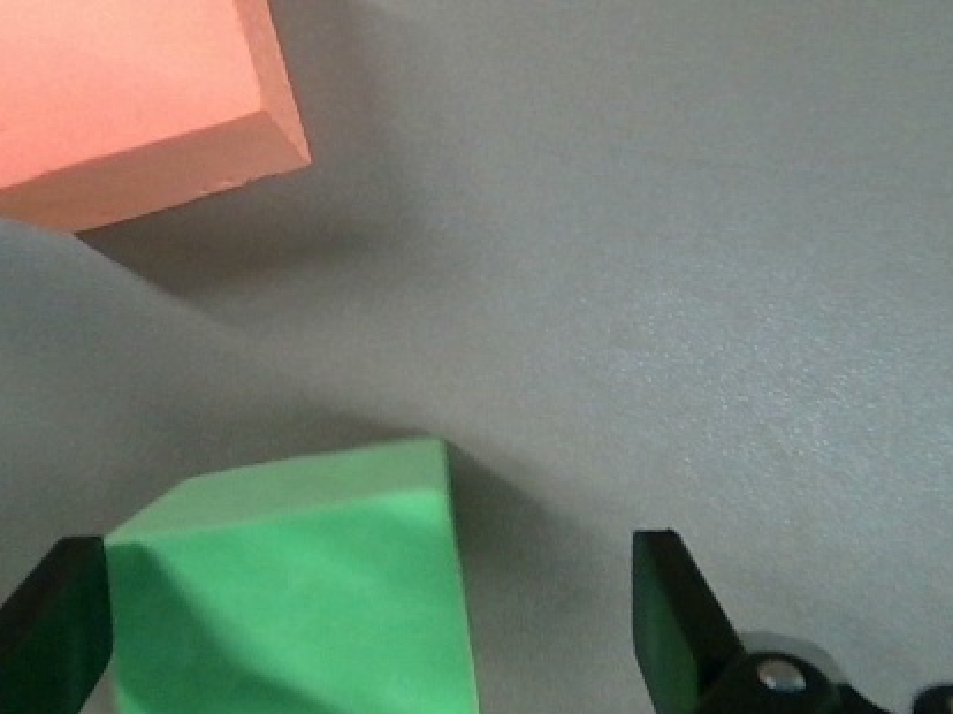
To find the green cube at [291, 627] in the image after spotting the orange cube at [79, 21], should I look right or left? Right
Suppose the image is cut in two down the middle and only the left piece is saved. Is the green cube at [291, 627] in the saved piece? Yes
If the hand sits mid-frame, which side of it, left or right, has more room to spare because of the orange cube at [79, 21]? Right
